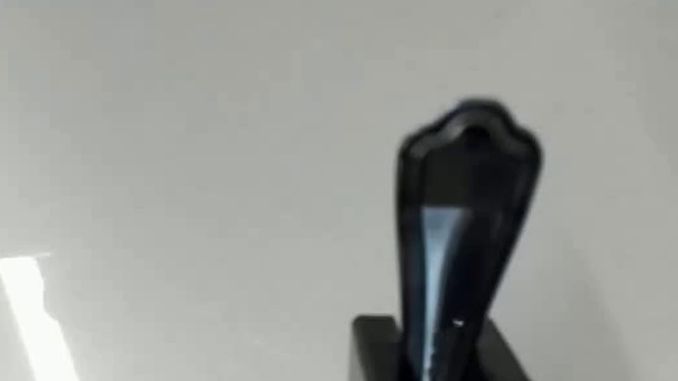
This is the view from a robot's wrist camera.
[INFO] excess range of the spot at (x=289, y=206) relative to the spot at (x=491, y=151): 16 cm
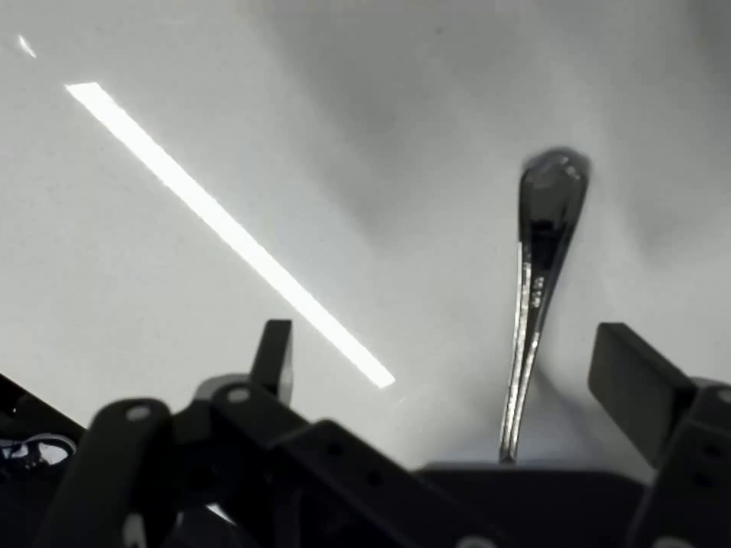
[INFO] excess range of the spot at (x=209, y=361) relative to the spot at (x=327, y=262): 3 cm
